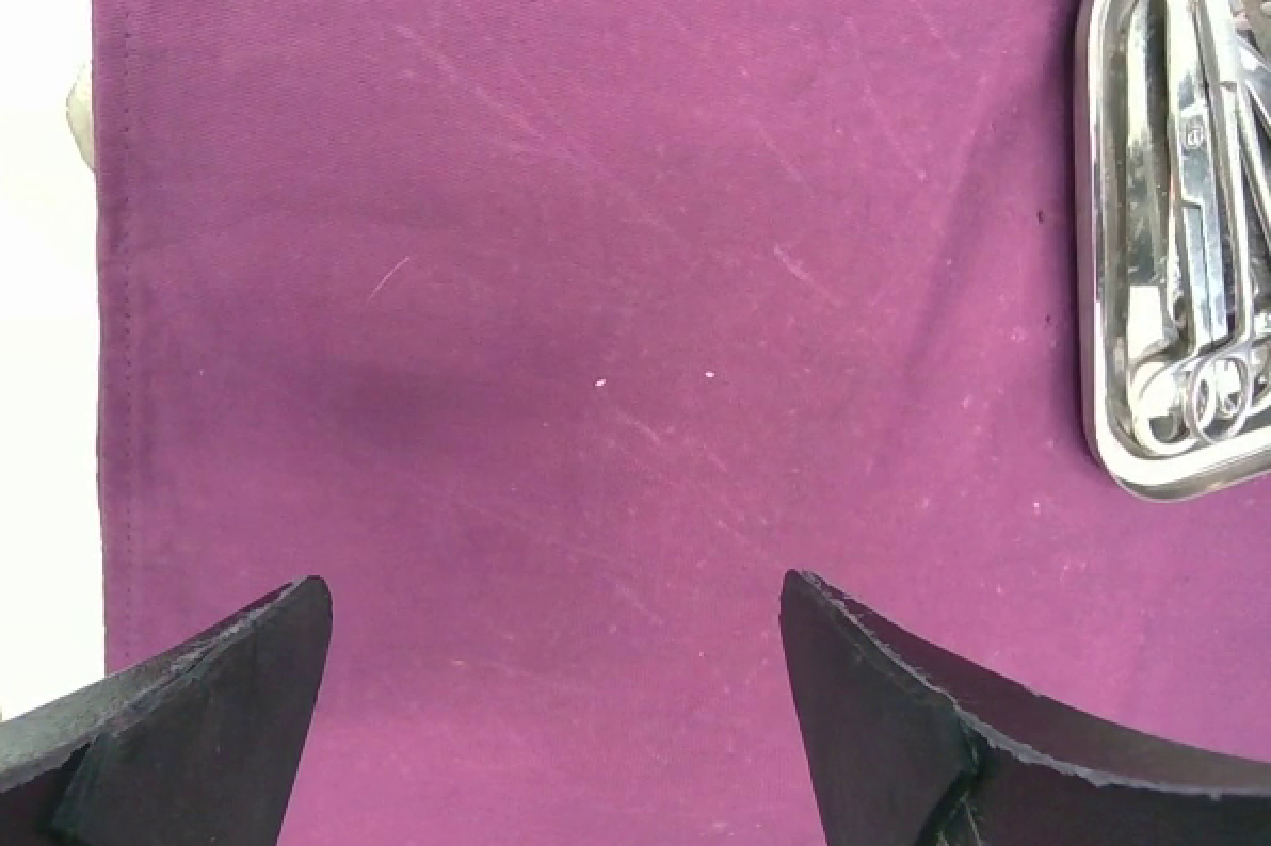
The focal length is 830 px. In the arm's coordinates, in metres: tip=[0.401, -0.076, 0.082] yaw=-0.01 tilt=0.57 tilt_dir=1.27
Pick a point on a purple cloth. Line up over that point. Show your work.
Purple cloth: at (576, 280)
Spot straight below the gripper: (519, 469)
Gap right in the picture ~ 0.015 m
Gap up in the picture ~ 0.047 m
Picture right, in the arm's axes = (cos(yaw), sin(yaw)) = (cos(-0.01), sin(-0.01)) = (1.000, -0.010)
Picture up, in the arm's axes = (-sin(yaw), cos(yaw)) = (0.010, 1.000)
Move = gap right * picture right + gap up * picture up = 0.015 * (1.000, -0.010) + 0.047 * (0.010, 1.000) = (0.015, 0.047) m
New position = tip + move = (0.401, -0.076) + (0.015, 0.047) = (0.416, -0.029) m
Length of the move = sqrt(0.015**2 + 0.047**2) = 0.049 m
Already lined up (within 0.02 m)? 0.049 >= 0.02, so no
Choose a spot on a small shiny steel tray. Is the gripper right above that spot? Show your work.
Small shiny steel tray: at (1173, 35)
Spot straight below the gripper: (519, 469)
Gap right in the picture ~ 0.164 m
Gap up in the picture ~ 0.107 m
Picture right, in the arm's axes = (cos(yaw), sin(yaw)) = (cos(-0.01), sin(-0.01)) = (1.000, -0.010)
Picture up, in the arm's axes = (-sin(yaw), cos(yaw)) = (0.010, 1.000)
Move = gap right * picture right + gap up * picture up = 0.164 * (1.000, -0.010) + 0.107 * (0.010, 1.000) = (0.165, 0.105) m
New position = tip + move = (0.401, -0.076) + (0.165, 0.105) = (0.566, 0.029) m
Length of the move = sqrt(0.165**2 + 0.105**2) = 0.196 m
Lined up (within 0.02 m)? 0.196 >= 0.02, so no
